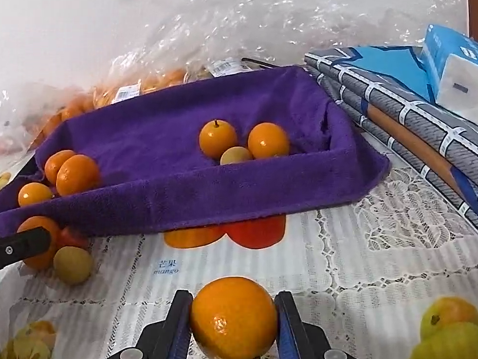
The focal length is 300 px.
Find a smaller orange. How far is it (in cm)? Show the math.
Location: (266, 141)
Opposite edges: (247, 142), (287, 137)
Apparent size = √((287 - 247)² + (142 - 137)²) = 40 px
Physical size ≈ 3.0 cm
Distance = focal length · physical size / apparent size = 300 · 3.0 / 40 = 22.5 cm
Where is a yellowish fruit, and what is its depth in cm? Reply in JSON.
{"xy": [448, 310], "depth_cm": 12.0}
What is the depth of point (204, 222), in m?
0.198
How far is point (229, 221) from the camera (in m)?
0.197
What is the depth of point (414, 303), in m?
0.129
